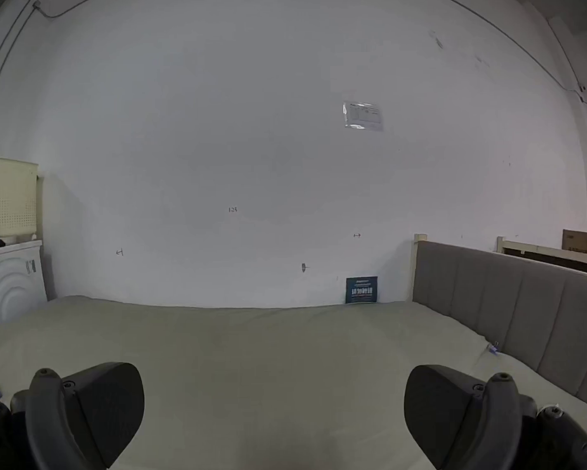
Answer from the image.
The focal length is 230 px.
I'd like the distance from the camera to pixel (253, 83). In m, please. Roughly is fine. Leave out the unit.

1.05

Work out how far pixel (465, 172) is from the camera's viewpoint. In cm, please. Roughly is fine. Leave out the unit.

123

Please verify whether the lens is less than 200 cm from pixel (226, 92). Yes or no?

yes

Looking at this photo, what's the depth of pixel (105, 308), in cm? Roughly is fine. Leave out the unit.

88

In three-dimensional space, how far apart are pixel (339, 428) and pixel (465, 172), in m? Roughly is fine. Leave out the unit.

1.55

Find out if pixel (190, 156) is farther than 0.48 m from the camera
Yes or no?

yes

